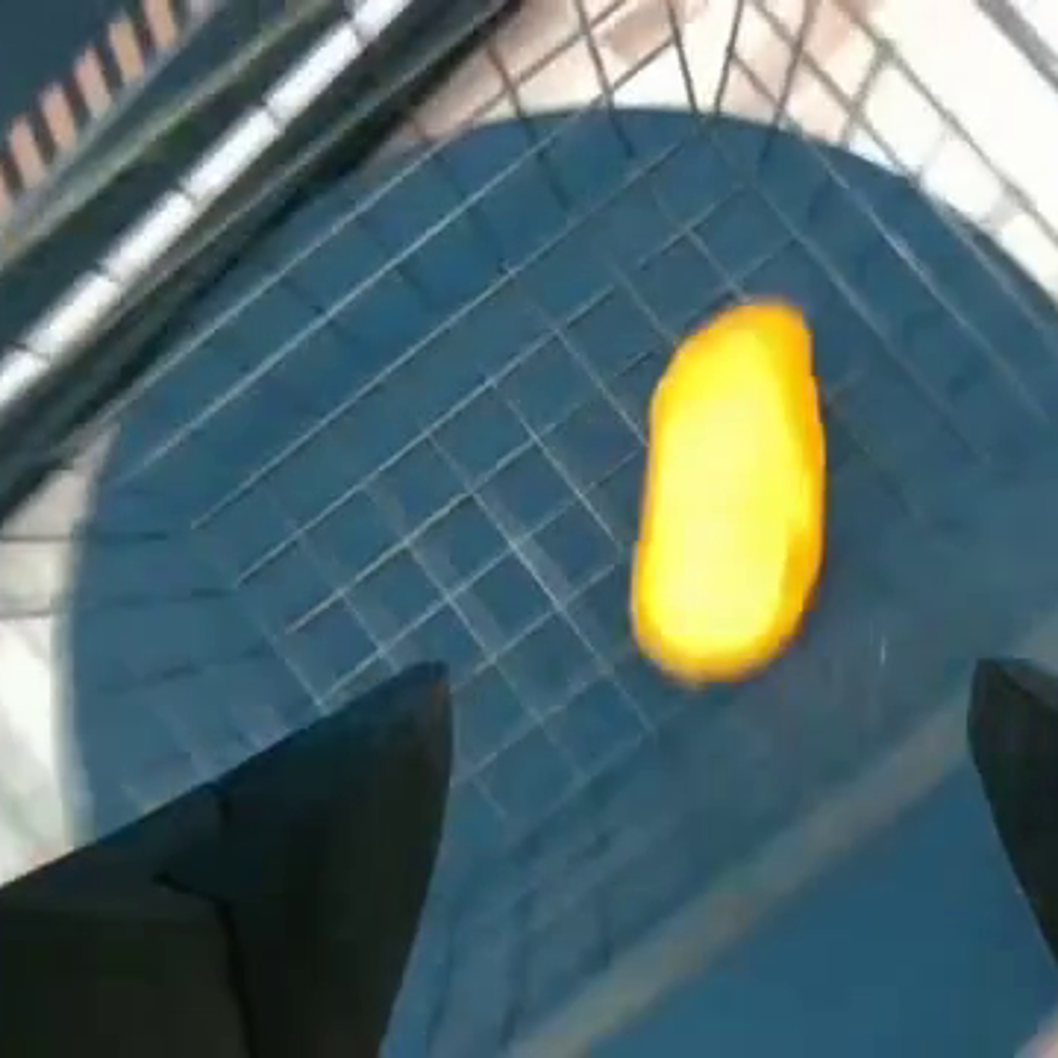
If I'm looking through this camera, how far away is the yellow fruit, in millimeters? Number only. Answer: 284
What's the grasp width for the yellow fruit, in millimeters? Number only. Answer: 56
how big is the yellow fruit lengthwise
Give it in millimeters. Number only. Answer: 118
